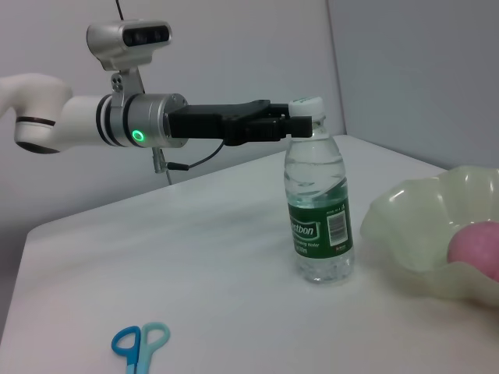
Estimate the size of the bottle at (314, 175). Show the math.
Real size ≈ 18.4 cm
Edge pixels: (304, 98), (329, 281)
Apparent size = √((329 - 304)² + (281 - 98)²) = 185 px
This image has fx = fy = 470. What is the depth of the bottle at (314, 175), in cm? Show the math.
Depth = focal length × real size / apparent size = 470 × 18.4 / 185 = 46.7 cm
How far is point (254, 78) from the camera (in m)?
0.858
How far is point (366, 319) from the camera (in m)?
0.418
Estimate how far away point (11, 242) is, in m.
0.803
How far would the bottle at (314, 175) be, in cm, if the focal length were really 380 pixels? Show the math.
Depth = focal length × real size / apparent size = 380 × 18.4 / 185 = 37.8 cm
